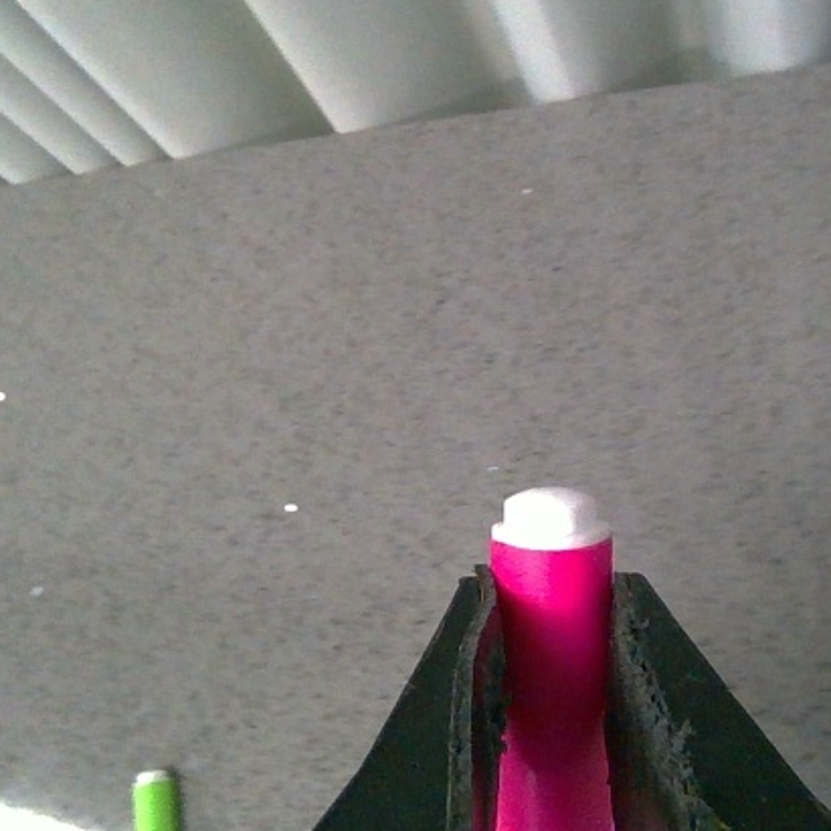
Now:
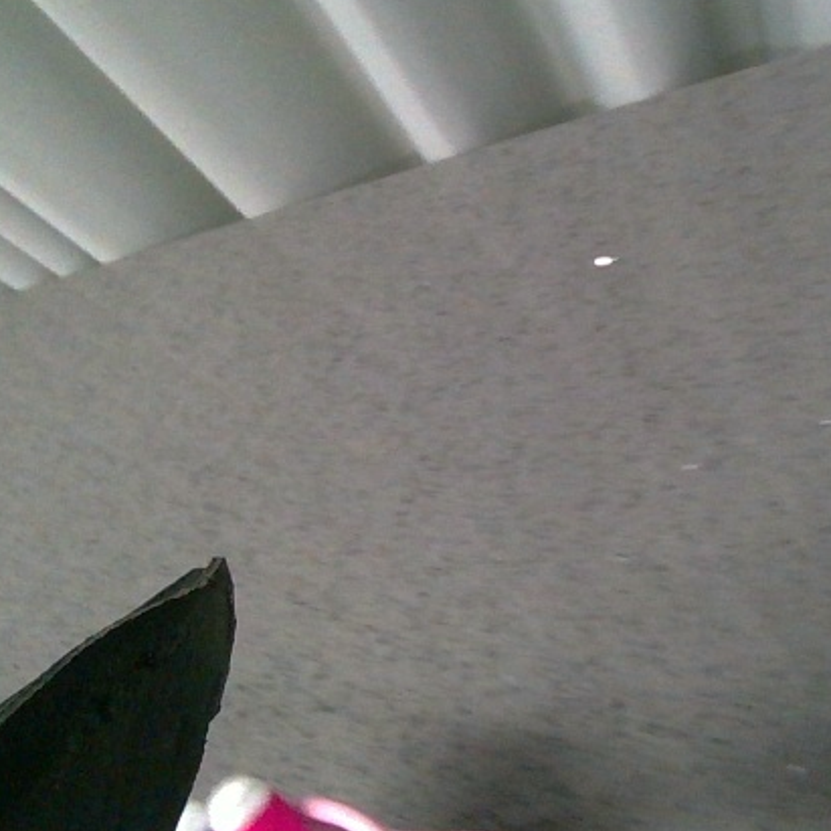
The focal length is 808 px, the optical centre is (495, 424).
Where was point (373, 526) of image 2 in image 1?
[479, 480]
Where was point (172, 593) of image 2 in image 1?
on the gripper
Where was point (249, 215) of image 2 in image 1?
[341, 130]
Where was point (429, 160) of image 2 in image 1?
[543, 99]
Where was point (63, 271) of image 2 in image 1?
[129, 161]
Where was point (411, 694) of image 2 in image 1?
hidden
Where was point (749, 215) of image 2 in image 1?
out of view
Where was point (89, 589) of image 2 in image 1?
[170, 503]
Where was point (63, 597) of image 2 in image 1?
[141, 507]
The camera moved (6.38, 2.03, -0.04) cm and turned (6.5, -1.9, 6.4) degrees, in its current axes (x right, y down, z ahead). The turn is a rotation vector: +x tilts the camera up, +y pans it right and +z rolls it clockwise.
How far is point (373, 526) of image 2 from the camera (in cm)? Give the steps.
Same point in image 1: (479, 480)
Lens distortion: small
Without the rotation = (479, 480) rotated by (-6.5, 1.9, -6.4) degrees = (517, 573)
Parallax in x = 517 - 373 = 144 px
Pixels from centre = 517 - 495 = 22 px
Depth = (focal length × move right - pixels from centre × move ahead) / parallax = (808 × 6.38 - 22 × (-0.04)) / 144 = (5155.04 - (-0.88)) / 144 = 5155.92 / 144 = 35.8 cm
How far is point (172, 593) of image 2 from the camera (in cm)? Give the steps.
Same point in image 1: it moves with the camera, so can't triangulate
Depth ≈ 9.0 cm
